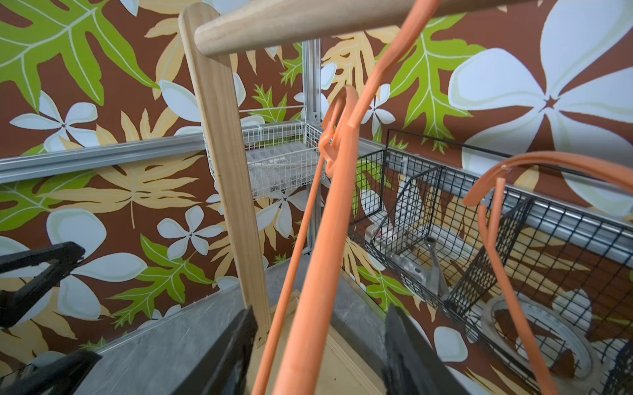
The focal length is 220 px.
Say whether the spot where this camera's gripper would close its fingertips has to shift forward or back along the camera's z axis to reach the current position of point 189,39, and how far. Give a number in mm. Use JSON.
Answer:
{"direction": "forward", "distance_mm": 141}

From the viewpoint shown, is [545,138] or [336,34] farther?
[545,138]

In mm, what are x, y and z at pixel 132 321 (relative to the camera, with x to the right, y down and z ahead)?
(-473, 300, 571)

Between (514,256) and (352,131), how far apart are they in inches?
14.39

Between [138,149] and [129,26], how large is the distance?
0.635ft

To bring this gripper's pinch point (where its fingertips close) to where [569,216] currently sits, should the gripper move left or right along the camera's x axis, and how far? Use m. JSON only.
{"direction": "right", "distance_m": 0.271}

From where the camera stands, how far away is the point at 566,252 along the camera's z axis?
26.9 centimetres

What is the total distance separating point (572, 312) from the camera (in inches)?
10.95

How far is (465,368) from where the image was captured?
1.430 ft

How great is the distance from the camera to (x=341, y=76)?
1.688ft

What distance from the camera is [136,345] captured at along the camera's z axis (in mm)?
516

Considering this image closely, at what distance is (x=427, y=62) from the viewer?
345 mm

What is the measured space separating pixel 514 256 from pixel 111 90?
696mm

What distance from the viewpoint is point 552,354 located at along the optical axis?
31.2 centimetres

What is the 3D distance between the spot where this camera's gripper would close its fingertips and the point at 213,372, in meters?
0.04

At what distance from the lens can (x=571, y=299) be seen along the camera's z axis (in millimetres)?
275

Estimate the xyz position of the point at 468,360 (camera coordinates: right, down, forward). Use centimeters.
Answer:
(29.5, 29.4, 42.7)

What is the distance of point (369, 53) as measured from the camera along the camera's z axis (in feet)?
1.41

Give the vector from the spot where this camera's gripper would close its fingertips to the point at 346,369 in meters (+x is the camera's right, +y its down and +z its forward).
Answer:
(0.060, 0.286, 0.369)

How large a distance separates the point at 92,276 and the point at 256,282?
37.4 centimetres

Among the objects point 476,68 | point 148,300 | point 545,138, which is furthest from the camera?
point 148,300

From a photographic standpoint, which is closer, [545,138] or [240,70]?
[545,138]

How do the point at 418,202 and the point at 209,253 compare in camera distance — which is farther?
the point at 209,253

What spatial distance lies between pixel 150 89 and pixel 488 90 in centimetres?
55.8

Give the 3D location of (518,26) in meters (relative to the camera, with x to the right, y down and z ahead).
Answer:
(0.231, -0.180, 0.251)

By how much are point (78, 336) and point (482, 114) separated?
2.960 ft

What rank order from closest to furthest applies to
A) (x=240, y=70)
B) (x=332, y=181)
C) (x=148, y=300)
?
(x=332, y=181) → (x=240, y=70) → (x=148, y=300)
